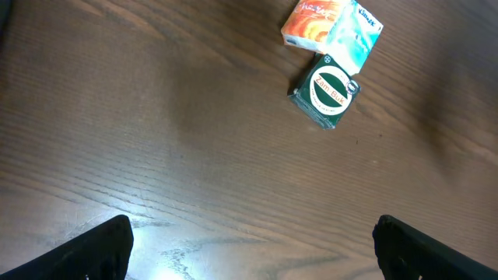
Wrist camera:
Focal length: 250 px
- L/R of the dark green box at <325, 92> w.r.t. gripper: right
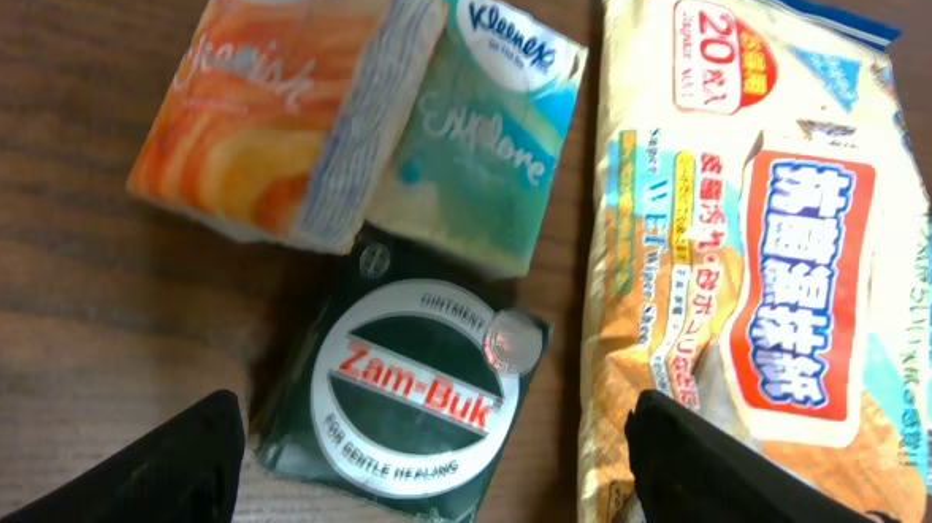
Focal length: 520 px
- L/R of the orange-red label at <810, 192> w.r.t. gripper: right
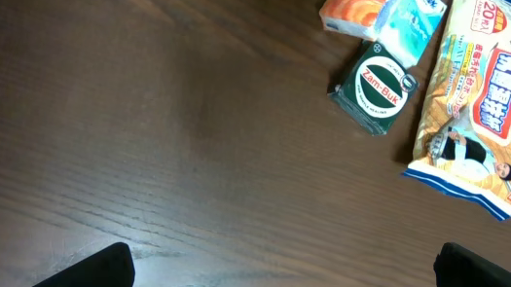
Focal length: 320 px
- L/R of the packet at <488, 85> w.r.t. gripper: right
